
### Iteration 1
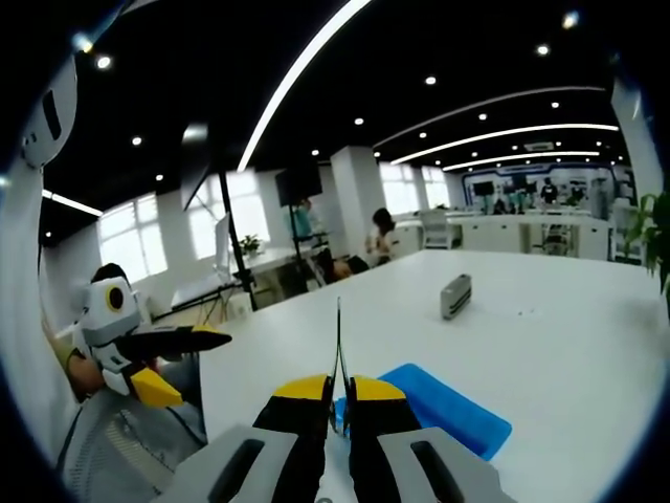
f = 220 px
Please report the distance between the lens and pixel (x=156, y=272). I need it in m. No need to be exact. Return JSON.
{"estimate_m": 3.2}

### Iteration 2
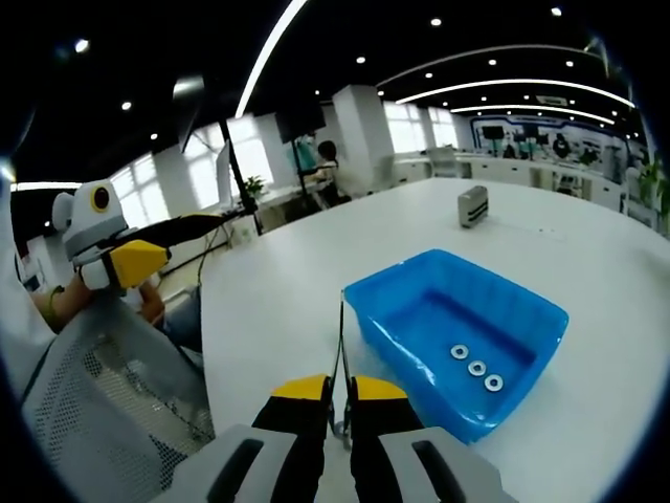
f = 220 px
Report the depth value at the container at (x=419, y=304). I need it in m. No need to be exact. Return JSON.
{"estimate_m": 0.2}
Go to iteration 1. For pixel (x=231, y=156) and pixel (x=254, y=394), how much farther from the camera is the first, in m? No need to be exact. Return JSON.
{"estimate_m": 3.1}
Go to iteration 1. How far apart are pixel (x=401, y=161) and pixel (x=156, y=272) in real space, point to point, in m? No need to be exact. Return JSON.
{"estimate_m": 6.2}
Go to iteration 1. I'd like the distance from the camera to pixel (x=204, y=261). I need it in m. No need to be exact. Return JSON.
{"estimate_m": 3.7}
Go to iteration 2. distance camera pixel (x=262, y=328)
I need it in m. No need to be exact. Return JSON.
{"estimate_m": 0.3}
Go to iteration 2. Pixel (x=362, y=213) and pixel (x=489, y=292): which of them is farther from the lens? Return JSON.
{"estimate": "pixel (x=362, y=213)"}
